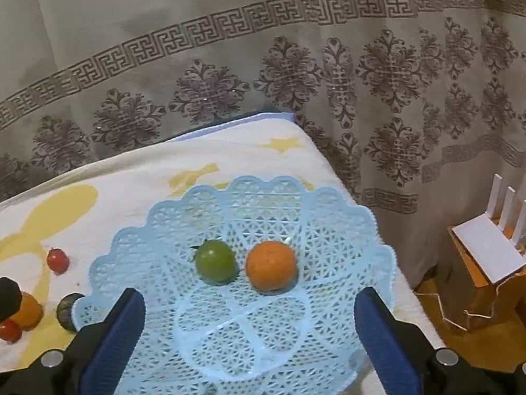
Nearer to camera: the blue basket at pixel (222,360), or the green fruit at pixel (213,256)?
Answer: The blue basket.
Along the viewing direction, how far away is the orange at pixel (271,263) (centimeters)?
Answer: About 23.2 centimeters.
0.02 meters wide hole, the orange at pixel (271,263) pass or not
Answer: Nope.
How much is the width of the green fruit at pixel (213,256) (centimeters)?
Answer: About 3.2 centimeters.
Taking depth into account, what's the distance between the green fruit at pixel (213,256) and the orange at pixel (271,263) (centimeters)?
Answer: About 4.8 centimeters.
